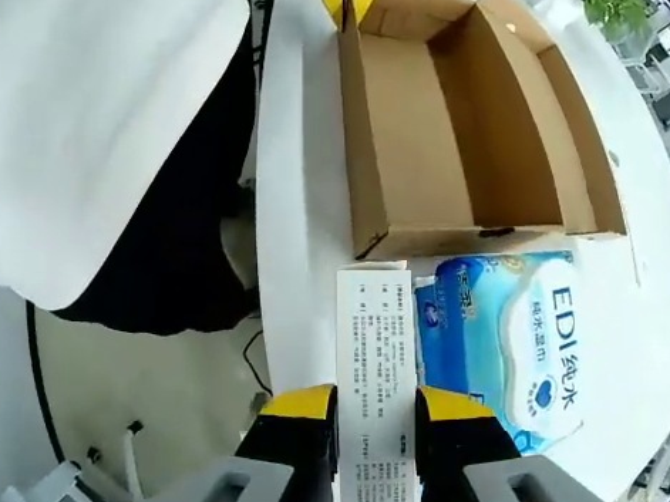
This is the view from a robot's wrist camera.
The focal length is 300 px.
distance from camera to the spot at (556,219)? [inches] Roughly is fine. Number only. 8
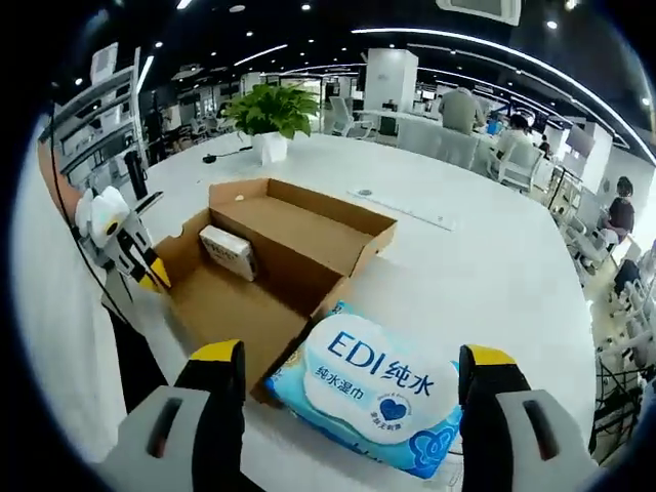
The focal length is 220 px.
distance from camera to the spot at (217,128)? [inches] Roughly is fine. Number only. 161
